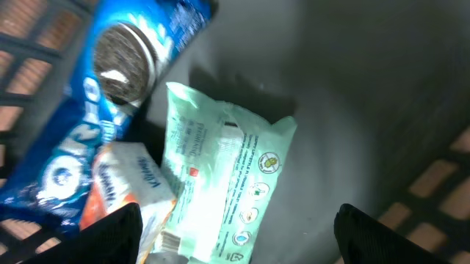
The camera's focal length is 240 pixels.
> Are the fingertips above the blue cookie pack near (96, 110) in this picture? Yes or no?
no
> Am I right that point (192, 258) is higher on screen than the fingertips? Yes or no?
no
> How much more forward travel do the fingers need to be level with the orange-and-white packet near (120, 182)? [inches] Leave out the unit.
1.2
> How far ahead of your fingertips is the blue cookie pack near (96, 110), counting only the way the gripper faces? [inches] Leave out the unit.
2.7
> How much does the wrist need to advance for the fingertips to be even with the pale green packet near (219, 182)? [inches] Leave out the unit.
1.6
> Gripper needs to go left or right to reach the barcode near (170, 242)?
left
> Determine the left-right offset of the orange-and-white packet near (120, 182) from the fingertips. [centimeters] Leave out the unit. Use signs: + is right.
-6.0
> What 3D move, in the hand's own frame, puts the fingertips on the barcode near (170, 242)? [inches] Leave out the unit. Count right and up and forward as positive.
[-1.6, -2.2, 1.3]
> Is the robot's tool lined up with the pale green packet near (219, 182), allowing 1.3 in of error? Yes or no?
yes
